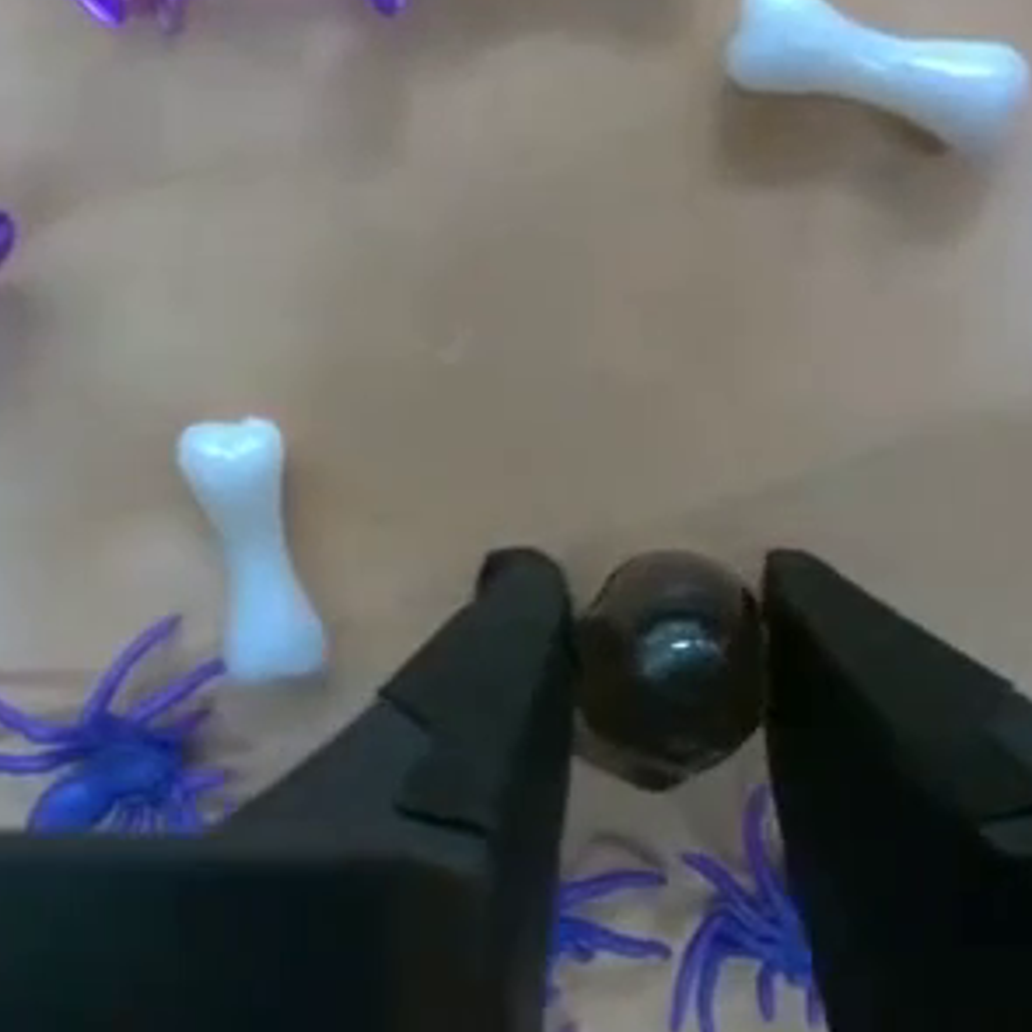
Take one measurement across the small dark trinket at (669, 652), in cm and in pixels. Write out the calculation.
True size ≈ 2.1 cm
Opposite edges: (669, 554), (669, 788)
Size in the image = 788 - 554 = 234 px
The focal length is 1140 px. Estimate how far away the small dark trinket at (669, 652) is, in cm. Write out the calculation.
Depth = focal length · true size / size in the image = 1140 · 2.1 / 234 = 10.2 cm
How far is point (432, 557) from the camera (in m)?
0.103
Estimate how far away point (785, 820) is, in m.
0.093
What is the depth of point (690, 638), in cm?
9.5
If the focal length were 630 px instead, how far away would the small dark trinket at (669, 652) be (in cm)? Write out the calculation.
Depth = focal length · true size / size in the image = 630 · 2.1 / 234 = 5.7 cm
